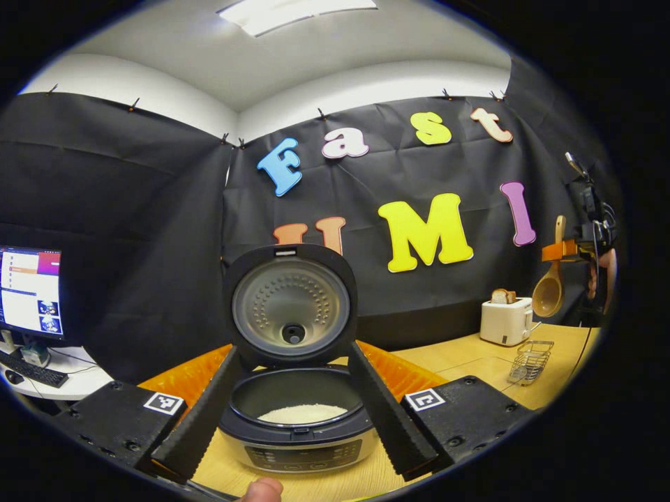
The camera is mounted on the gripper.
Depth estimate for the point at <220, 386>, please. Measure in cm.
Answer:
Roughly 8.5 centimeters from the viewpoint.
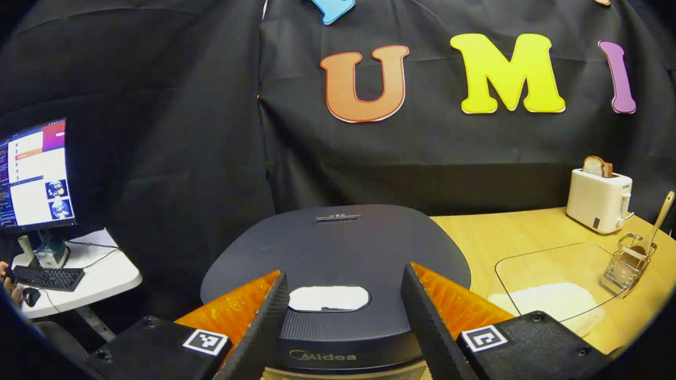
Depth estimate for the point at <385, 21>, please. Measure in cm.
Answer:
Roughly 65.5 centimeters from the viewpoint.
